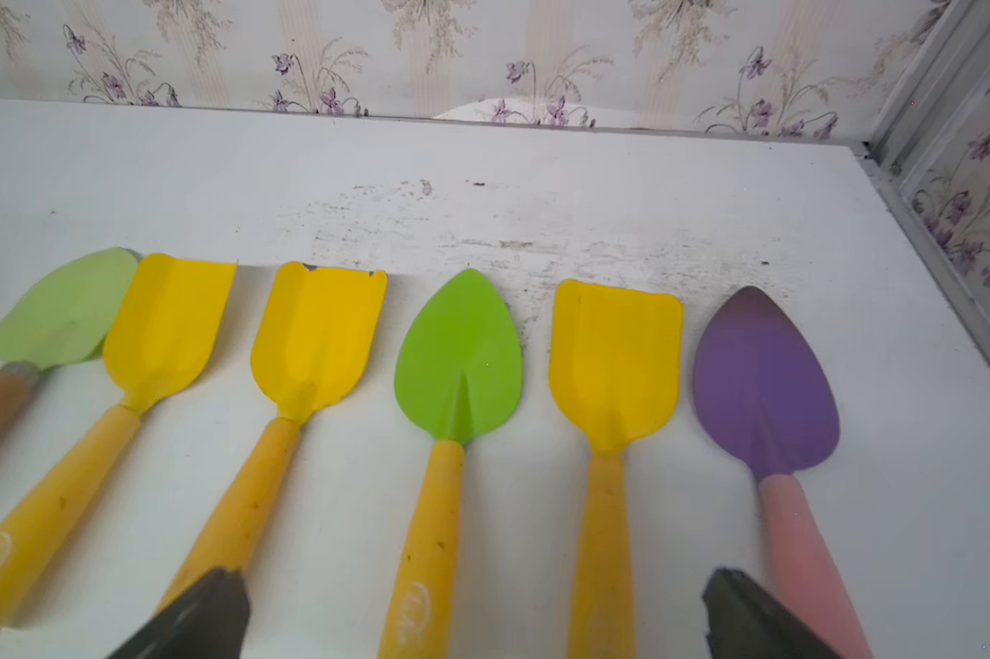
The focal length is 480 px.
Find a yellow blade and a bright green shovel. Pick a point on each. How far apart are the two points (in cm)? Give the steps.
Yellow blade: at (619, 330), depth ≈ 29.4 cm
Bright green shovel: at (457, 384), depth ≈ 27.9 cm
Offset in the image plane ≈ 10.3 cm
Depth offset = 29.4 - 27.9 = 1.5 cm
Distance = sqrt(offset in the image plane^2 + depth offset^2) = sqrt(10.3^2 + 1.5^2) = 10.4 cm
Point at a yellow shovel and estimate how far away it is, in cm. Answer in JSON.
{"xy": [160, 339], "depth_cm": 29.5}
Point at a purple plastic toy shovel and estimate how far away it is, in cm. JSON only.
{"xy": [763, 396], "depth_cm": 27.9}
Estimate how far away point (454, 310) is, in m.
0.310
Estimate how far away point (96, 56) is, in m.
0.514
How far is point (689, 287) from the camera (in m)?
0.336
